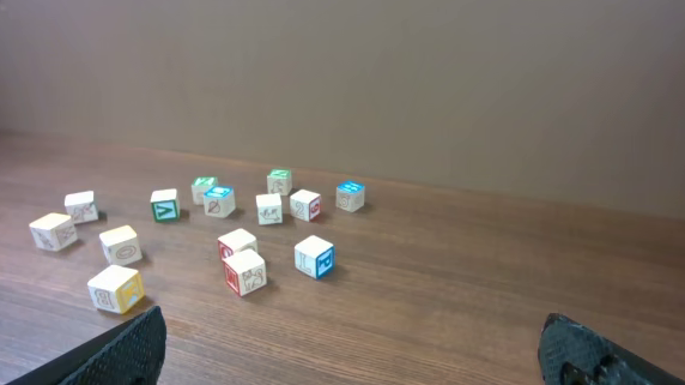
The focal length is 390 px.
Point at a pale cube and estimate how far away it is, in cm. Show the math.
Position in the image: (115, 287)
Edge pixels: (95, 305), (138, 273)
Apparent span = sqrt((138 - 95)^2 + (305 - 273)^2) = 54 px
Actual span: about 4.6 cm
Depth = focal length * actual span / apparent span = 390 * 4.6 / 54 = 33.2 cm
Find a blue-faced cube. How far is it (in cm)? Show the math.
Position in the image: (315, 251)
Edge pixels: (314, 235), (314, 277)
Apparent span = 277 - 235 = 42 px
Actual span: about 4.3 cm
Depth = focal length * actual span / apparent span = 390 * 4.3 / 42 = 39.9 cm
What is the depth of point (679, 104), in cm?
49.5
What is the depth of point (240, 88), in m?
0.650
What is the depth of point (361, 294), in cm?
38.4
